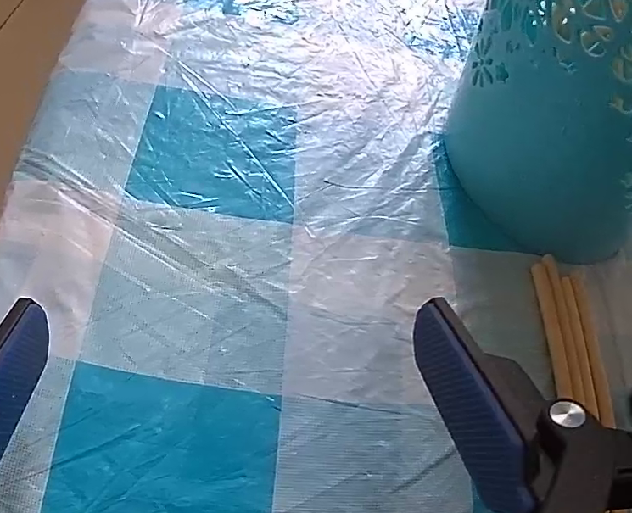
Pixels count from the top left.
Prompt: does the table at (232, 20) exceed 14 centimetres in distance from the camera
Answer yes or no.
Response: yes

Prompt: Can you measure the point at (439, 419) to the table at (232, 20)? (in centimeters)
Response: 18.7 centimetres

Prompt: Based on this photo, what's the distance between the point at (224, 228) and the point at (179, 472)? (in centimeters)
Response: 7.6 centimetres

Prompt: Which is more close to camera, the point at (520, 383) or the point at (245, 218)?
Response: the point at (520, 383)

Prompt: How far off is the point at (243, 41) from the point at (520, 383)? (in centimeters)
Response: 18.3 centimetres

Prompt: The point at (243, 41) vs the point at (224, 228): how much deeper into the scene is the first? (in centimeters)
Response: 5.1 centimetres

